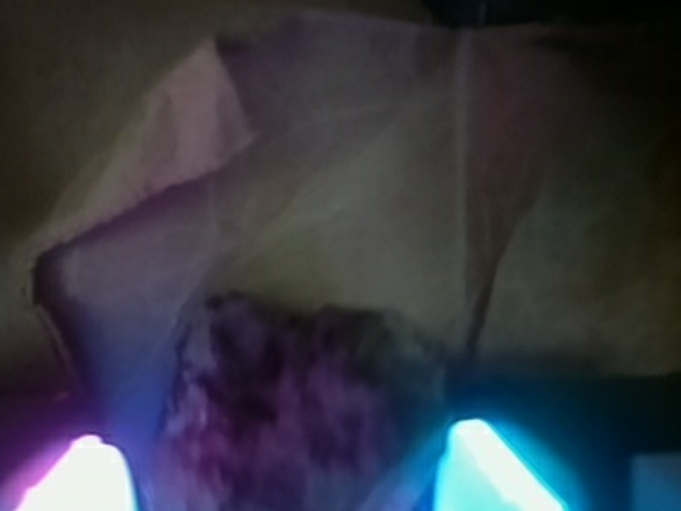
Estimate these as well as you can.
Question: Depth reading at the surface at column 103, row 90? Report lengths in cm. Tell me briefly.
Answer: Approximately 6.8 cm.

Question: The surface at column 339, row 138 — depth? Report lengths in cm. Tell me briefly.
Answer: Depth: 7.8 cm.

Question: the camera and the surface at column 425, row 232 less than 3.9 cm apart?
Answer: No.

